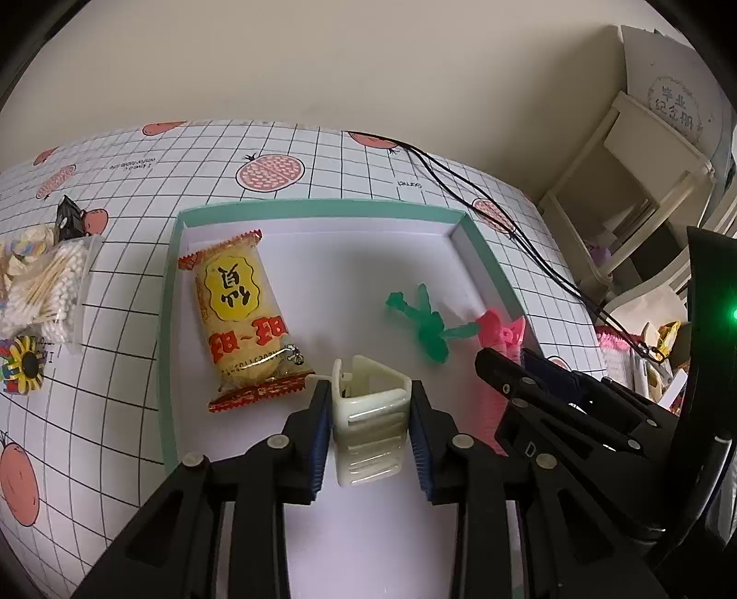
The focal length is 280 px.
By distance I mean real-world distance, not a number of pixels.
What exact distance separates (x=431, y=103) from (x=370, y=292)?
0.324 metres

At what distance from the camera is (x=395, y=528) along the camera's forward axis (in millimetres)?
121

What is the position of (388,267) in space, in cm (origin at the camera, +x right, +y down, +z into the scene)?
(1.6, -3.7, 20.6)

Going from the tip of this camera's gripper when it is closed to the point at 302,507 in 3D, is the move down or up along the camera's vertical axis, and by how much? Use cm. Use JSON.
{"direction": "down", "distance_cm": 6.0}

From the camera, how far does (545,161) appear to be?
374 mm

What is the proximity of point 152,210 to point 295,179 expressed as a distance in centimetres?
13.3

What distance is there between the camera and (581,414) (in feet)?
0.274

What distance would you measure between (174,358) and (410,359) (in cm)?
13.8

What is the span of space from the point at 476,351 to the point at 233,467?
0.171m

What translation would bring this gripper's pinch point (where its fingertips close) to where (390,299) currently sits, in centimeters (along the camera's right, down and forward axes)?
(1.5, -4.6, 4.3)

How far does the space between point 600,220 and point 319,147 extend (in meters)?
0.628

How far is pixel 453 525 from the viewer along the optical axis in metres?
0.129

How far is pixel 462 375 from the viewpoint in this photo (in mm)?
180

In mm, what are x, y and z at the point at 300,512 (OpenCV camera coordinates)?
(-33, 97, 114)

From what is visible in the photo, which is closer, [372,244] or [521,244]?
[372,244]

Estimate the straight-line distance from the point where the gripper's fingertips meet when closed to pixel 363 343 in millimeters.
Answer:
44

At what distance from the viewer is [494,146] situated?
367mm

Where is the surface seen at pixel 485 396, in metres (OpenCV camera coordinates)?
(0.079, 0.053, 0.173)

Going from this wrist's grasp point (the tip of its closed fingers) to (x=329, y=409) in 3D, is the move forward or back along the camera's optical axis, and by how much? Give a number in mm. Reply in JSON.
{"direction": "back", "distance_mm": 27}

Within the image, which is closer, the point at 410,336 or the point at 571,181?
the point at 410,336

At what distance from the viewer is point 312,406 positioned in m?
0.098

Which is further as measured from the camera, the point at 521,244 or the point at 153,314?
the point at 521,244

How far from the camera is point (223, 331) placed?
0.403 feet

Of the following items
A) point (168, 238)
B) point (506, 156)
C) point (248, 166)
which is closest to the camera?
point (168, 238)

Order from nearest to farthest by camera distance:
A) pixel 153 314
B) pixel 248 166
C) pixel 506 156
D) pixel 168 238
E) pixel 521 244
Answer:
1. pixel 153 314
2. pixel 168 238
3. pixel 248 166
4. pixel 521 244
5. pixel 506 156

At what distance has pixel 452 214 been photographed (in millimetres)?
225

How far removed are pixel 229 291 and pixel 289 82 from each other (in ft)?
1.076
